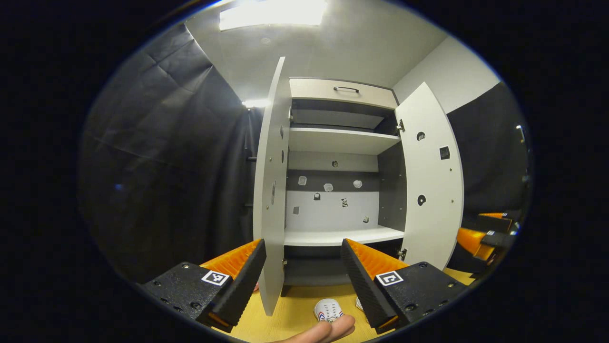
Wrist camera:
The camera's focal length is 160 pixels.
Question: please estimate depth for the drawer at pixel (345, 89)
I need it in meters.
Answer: 0.581 meters

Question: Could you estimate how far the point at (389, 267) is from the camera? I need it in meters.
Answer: 0.077 meters

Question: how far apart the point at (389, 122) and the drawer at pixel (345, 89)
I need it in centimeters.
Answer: 27.6 centimeters

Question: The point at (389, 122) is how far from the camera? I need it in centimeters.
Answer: 60.7 centimeters

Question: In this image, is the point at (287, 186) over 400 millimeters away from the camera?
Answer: yes

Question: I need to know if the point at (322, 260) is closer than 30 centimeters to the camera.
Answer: no

